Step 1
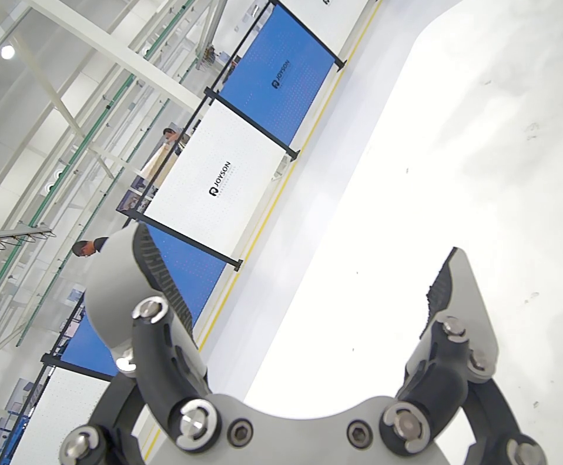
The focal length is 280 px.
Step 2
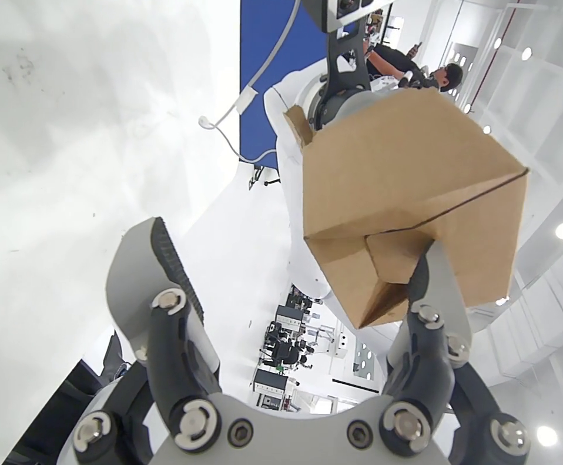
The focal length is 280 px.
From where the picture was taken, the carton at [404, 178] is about 0.1 meters away.
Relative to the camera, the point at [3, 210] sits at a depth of 0.2 meters.
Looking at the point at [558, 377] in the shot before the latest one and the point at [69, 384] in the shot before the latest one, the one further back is the point at [69, 384] in the shot before the latest one.
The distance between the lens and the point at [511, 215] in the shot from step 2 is 0.1 meters.
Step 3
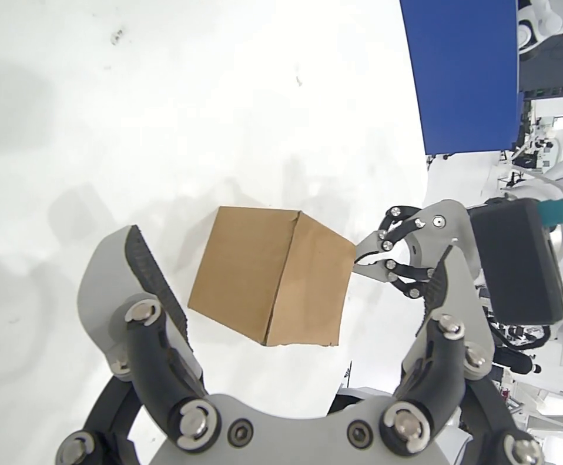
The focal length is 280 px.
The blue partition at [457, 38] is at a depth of 0.8 meters.
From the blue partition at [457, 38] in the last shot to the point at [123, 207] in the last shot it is 1.0 meters.
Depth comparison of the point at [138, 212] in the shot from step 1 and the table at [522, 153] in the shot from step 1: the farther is the point at [138, 212] in the shot from step 1.
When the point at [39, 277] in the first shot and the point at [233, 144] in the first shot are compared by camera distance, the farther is the point at [39, 277] in the first shot.
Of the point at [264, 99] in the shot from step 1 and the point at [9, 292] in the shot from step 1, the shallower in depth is the point at [264, 99] in the shot from step 1.
